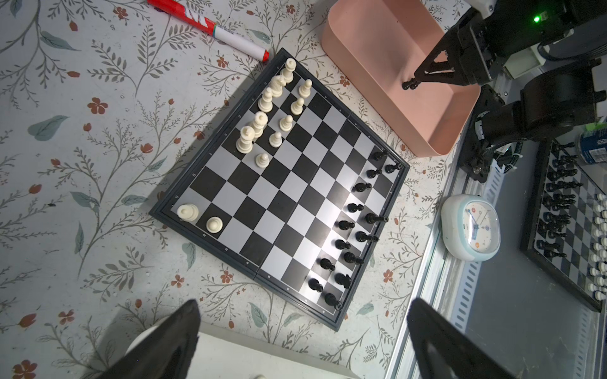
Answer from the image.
Turn the image upside down: which of the clock at pixel (x=469, y=215) or the marker at pixel (x=194, y=19) would now appear higher?
Options: the marker | the clock
Answer:
the clock
With pixel x growing to the right, is the x of the marker at pixel (x=194, y=19) minus the x of the clock at pixel (x=469, y=215) positive or negative?
Options: negative | positive
Answer:
negative
